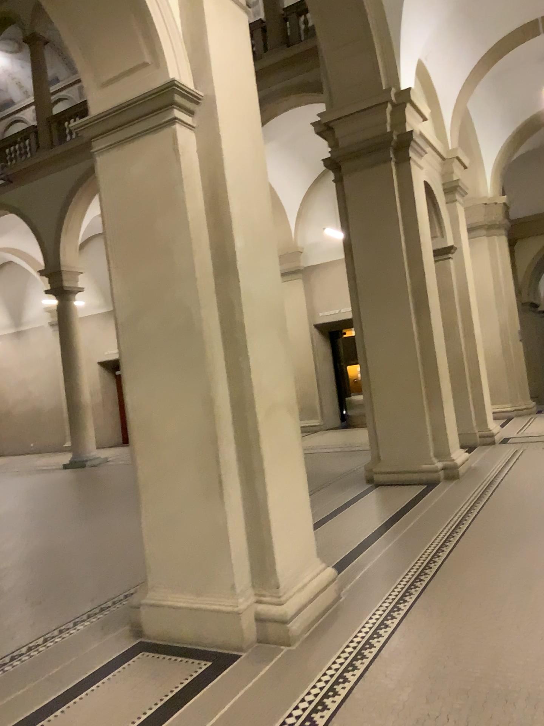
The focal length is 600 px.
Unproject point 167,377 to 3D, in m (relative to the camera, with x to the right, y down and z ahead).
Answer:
(-0.61, 0.13, 3.58)

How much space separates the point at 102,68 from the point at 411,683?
377 cm

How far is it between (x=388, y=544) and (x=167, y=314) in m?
2.58

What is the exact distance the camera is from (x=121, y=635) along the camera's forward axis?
372 centimetres

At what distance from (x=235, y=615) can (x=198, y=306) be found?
1.76 m

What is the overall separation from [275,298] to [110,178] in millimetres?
1271

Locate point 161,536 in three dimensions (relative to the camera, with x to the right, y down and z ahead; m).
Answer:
(-0.66, 1.10, 3.67)

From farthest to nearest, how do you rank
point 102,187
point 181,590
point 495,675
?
1. point 102,187
2. point 181,590
3. point 495,675

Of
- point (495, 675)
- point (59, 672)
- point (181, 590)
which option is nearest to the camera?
point (495, 675)

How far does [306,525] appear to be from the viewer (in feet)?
12.6

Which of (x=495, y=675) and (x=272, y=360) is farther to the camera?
(x=272, y=360)

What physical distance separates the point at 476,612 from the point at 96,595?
105 inches

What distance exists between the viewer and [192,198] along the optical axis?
3.56 meters

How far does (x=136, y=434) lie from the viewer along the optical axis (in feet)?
12.3

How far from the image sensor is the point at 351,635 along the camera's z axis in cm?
326

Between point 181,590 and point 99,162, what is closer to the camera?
point 181,590

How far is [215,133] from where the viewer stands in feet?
12.1

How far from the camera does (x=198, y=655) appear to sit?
3.31 metres

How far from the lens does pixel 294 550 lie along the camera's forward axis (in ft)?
12.0

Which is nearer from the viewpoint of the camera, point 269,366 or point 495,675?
point 495,675

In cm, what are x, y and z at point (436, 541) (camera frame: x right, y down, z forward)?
(128, 144, 466)

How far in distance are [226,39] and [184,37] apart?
303 mm

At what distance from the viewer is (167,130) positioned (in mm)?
3580
